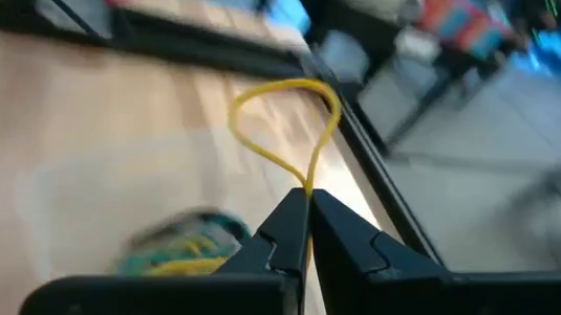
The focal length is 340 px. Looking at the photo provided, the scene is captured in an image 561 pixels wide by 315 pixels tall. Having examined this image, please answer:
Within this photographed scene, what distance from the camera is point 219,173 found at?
0.307 meters

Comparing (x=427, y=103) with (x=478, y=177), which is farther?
(x=478, y=177)

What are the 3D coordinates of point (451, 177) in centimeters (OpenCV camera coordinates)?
(120.5, 14.0, 238.3)

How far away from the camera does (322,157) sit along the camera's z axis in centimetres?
39.3

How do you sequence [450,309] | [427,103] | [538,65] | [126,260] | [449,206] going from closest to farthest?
[450,309] → [126,260] → [427,103] → [449,206] → [538,65]

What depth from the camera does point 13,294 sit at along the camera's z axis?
0.184 metres

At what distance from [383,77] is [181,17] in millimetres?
2771

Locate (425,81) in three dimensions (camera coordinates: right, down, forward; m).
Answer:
(1.426, -0.754, 3.314)

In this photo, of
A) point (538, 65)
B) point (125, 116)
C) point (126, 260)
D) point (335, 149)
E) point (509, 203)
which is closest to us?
point (126, 260)

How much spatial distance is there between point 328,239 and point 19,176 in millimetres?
233

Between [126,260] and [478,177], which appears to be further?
[478,177]

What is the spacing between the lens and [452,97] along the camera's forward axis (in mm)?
3423

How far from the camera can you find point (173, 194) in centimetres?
27.0

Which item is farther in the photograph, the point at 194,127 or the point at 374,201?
the point at 374,201

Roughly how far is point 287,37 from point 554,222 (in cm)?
300.3

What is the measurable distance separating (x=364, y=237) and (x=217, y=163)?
0.251 metres

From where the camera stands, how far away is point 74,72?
0.308m

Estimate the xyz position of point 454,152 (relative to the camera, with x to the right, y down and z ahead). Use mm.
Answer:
(1376, -41, 2666)

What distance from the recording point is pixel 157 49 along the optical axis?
0.366m

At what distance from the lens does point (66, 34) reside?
0.323 metres

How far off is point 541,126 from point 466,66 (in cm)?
376.9

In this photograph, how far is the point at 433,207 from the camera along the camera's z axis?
2.035 m

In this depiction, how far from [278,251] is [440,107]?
3534 mm
